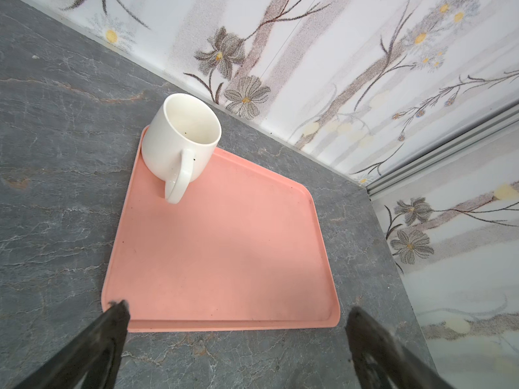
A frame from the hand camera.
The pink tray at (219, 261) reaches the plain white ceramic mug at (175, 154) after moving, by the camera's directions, 51 millimeters to the left, 135 millimeters up and 40 millimeters back.
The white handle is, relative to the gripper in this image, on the left.
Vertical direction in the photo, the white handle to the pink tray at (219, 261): down.
